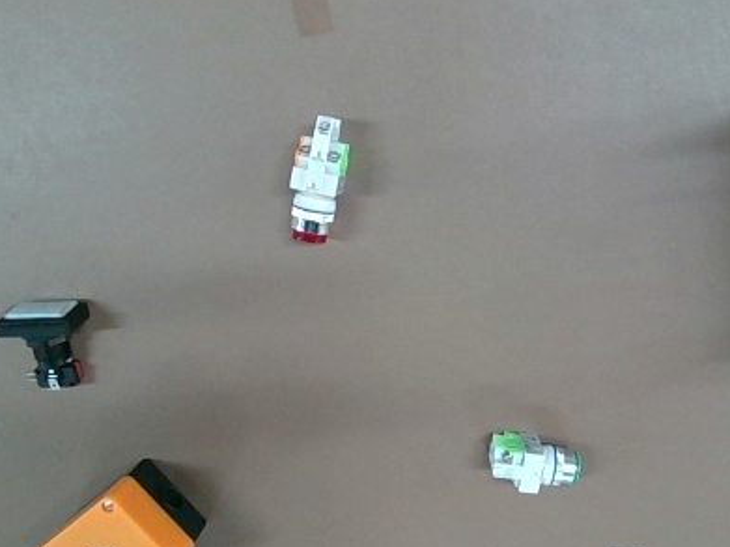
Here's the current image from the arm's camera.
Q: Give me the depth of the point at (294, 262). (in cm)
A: Roughly 52.2 centimeters.
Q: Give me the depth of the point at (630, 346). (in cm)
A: Roughly 50.8 centimeters.
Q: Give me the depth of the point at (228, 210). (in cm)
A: Roughly 52.0 centimeters.
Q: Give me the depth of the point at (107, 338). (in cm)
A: Roughly 54.7 centimeters.
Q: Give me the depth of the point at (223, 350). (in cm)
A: Roughly 54.0 centimeters.
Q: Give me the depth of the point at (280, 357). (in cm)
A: Roughly 53.7 centimeters.
